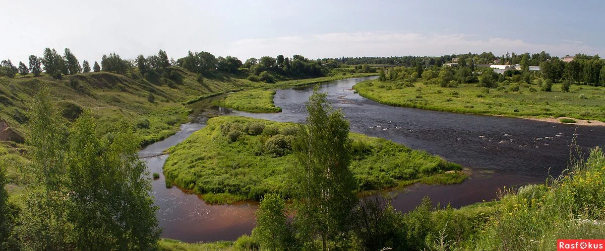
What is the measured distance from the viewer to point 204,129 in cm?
5125

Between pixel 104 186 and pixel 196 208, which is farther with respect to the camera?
pixel 196 208

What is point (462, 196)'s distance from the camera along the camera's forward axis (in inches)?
1039

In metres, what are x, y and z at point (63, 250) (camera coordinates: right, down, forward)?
(-10.76, 5.63, 14.03)

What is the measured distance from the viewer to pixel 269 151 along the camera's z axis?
36219 mm

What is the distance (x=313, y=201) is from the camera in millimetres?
15391

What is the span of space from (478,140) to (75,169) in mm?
43821

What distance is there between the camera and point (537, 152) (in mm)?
35781

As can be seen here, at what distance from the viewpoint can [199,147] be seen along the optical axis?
132 feet

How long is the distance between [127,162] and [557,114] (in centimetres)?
6501

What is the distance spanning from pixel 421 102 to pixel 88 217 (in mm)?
69720

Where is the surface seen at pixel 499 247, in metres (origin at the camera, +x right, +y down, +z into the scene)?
(5.52, 3.43, 8.73)

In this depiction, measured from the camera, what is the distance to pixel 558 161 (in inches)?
1299

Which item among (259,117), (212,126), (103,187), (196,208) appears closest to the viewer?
(103,187)

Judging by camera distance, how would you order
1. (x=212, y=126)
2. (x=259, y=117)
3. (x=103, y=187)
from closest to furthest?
1. (x=103, y=187)
2. (x=212, y=126)
3. (x=259, y=117)

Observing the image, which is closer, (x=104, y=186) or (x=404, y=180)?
(x=104, y=186)

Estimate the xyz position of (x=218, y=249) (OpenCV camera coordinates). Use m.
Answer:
(-5.22, 7.71, 19.36)

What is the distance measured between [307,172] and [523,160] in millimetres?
29933

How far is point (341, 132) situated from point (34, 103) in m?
13.7

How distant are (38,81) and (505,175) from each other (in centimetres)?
7979

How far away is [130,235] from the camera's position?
559 inches

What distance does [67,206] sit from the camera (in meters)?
13.1

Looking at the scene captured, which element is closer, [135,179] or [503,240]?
[503,240]
